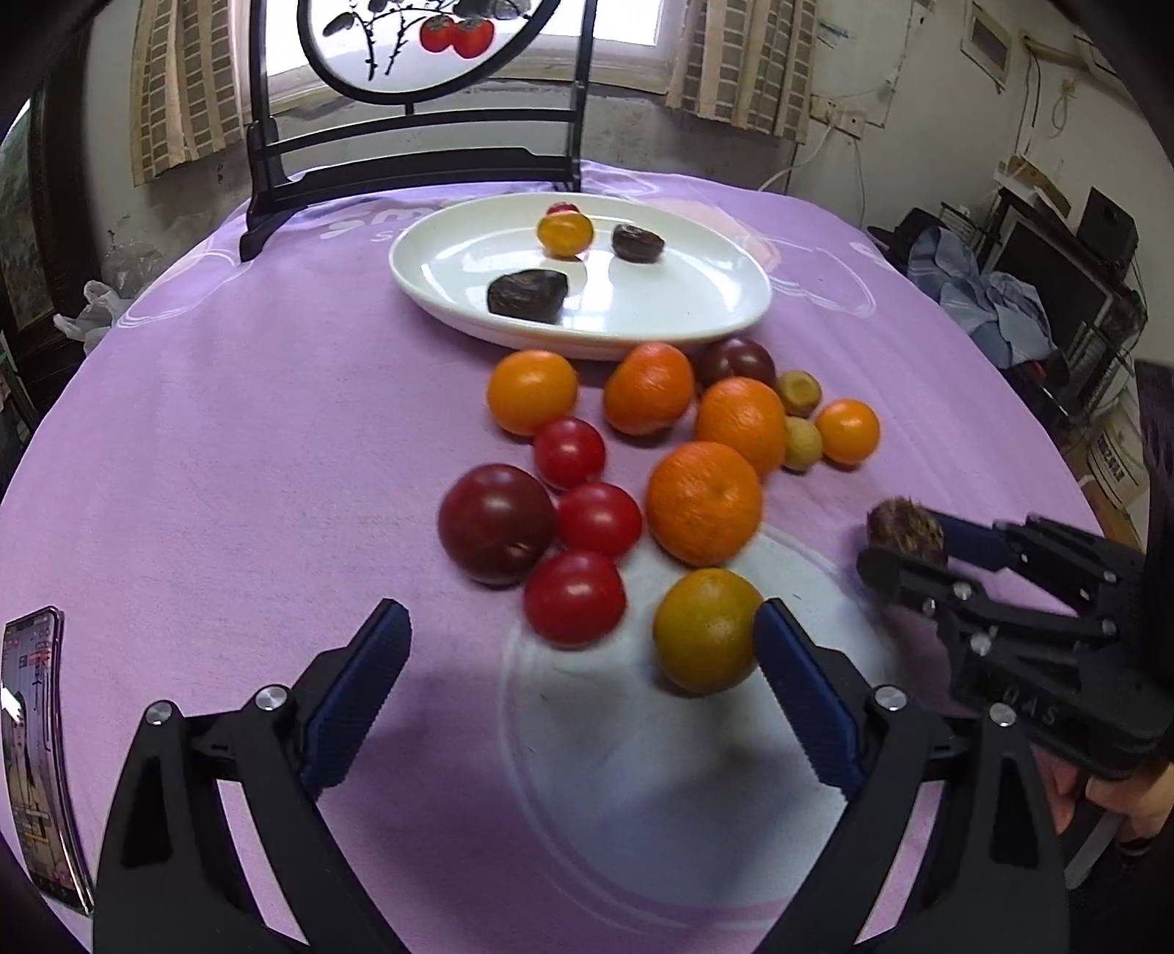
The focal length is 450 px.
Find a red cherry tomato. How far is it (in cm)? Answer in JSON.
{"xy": [572, 601], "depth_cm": 13.1}
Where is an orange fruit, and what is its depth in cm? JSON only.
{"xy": [703, 498], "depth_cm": 14.8}
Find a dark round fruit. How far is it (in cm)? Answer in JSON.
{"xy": [495, 521], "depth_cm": 13.8}
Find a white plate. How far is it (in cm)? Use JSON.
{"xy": [706, 289], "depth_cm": 29.9}
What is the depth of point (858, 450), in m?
0.20
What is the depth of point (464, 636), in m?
0.14
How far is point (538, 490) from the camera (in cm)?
14.5
